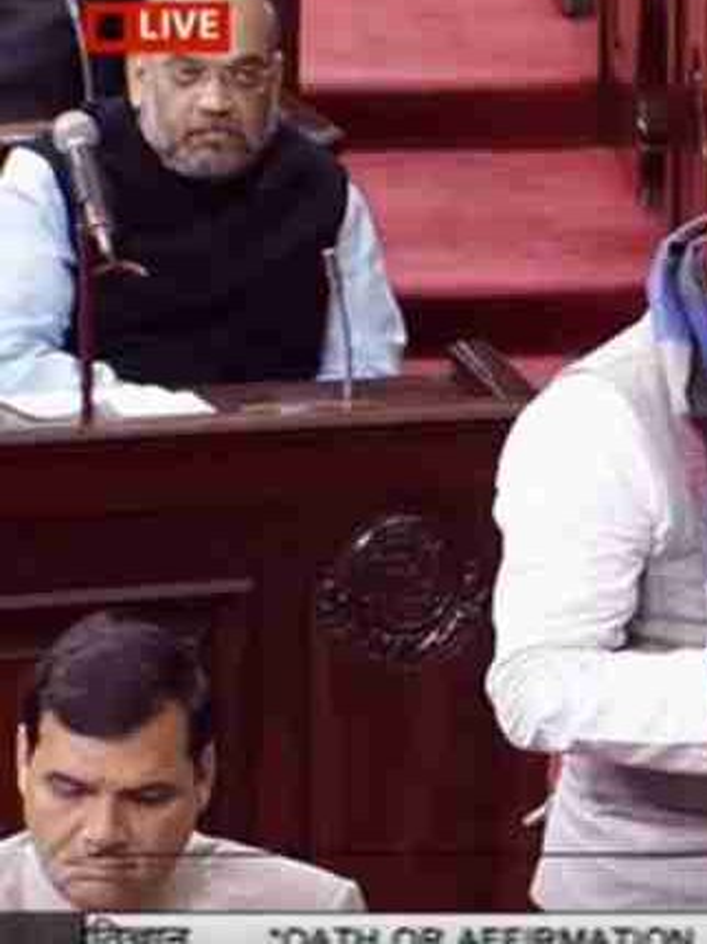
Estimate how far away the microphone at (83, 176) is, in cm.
1101.6
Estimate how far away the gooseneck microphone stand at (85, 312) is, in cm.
1089.1
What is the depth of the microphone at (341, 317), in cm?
1150.8
